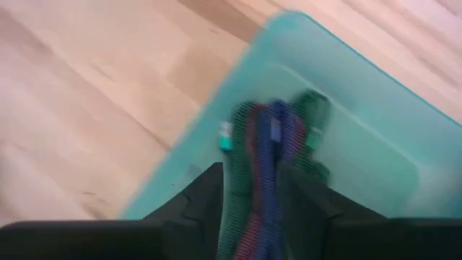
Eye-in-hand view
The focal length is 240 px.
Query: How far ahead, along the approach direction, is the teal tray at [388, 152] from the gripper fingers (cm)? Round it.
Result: 8
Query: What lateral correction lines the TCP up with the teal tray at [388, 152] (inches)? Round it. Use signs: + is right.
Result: 5
